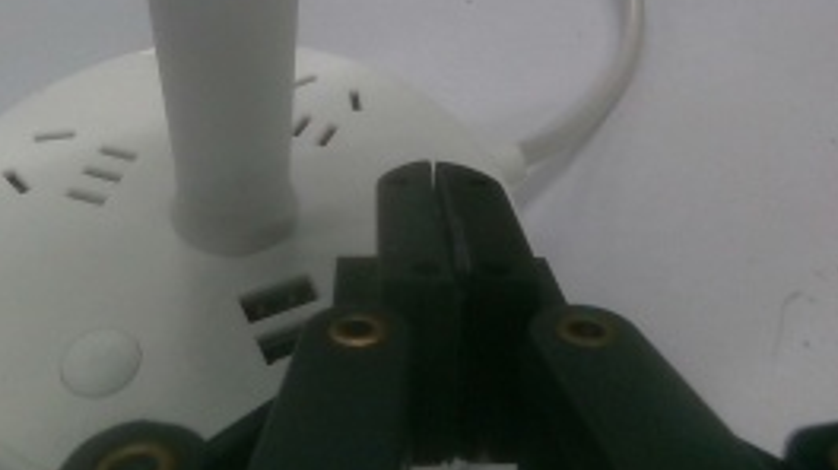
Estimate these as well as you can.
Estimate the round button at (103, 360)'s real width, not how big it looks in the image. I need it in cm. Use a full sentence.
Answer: For the round button at (103, 360), the width is 1.2cm.
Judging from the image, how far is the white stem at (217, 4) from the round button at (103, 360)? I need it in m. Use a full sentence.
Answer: The straight-line distance between the white stem at (217, 4) and the round button at (103, 360) is 0.058m.
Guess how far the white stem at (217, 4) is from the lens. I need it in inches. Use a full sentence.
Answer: Looking through the camera, the white stem at (217, 4) is about 3.6in away.
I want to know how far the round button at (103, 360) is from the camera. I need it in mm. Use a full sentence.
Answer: The round button at (103, 360) appears at a camera distance of 107mm.
